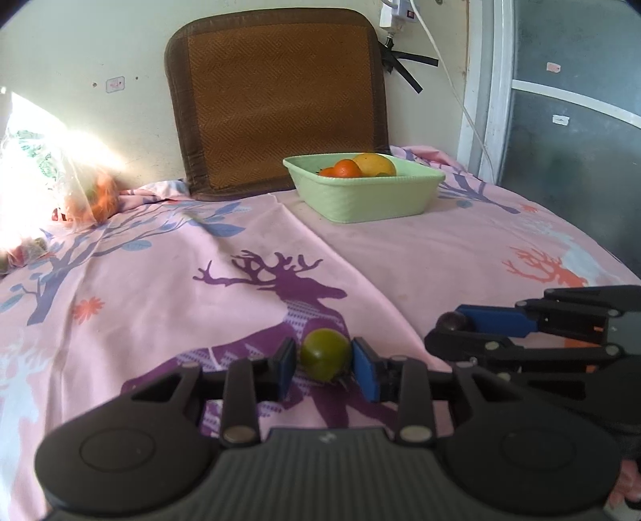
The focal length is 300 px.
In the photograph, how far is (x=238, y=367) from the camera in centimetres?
9.4

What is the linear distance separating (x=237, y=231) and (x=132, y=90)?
0.34 m

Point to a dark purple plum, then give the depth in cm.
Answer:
(452, 322), 16.6 cm

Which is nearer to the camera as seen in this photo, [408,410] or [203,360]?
[408,410]

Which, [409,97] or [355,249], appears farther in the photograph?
[409,97]

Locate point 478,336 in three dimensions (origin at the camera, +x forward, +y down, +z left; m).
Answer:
(0.139, 0.032, -0.079)

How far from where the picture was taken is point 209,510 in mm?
36

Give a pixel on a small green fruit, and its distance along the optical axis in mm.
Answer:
(325, 354), 139 mm

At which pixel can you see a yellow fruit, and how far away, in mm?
[378,164], 346 mm

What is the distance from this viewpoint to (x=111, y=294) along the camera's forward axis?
0.20 metres

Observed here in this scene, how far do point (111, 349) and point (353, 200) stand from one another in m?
0.26

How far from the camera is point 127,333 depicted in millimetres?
167

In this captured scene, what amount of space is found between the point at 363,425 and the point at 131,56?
0.56 m

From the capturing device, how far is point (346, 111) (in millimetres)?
491

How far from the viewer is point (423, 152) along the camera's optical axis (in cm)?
59.6

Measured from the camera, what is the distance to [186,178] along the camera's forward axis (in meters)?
0.45

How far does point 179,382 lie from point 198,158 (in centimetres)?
45.7

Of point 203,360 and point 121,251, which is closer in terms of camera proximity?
point 203,360

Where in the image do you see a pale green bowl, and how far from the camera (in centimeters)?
(360, 200), 30.2 centimeters

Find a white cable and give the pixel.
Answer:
(461,104)

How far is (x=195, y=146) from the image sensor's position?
428 millimetres

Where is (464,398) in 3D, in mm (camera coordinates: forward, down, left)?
(73, 35, -39)
